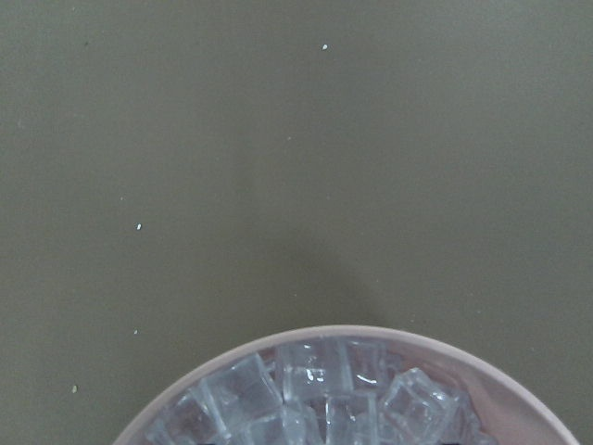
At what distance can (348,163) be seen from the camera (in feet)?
0.836

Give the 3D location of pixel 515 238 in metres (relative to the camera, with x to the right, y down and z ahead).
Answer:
(0.127, 0.008, 0.251)

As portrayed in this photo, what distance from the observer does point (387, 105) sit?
258mm

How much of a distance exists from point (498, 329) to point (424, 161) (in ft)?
0.346

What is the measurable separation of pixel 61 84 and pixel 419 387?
25.9 centimetres

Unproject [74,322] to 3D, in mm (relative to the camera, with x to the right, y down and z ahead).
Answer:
(-128, 56, 247)

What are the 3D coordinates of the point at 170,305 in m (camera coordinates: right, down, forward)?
(-0.072, 0.046, 0.248)

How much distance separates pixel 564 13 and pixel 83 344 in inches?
13.72

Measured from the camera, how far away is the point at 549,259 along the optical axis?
0.819ft

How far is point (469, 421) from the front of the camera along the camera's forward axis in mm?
188

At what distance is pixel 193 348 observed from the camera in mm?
246

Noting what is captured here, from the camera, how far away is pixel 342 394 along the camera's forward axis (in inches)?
7.01

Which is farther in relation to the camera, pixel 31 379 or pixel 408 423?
pixel 31 379

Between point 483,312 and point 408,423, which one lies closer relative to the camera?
point 408,423

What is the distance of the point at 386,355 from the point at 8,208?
0.229 metres

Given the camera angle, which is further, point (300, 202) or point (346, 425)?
point (300, 202)

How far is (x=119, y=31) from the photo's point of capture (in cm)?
26.2

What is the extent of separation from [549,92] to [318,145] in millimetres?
143

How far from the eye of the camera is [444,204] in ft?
0.829

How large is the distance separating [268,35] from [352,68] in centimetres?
5.5

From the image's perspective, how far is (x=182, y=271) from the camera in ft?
0.819
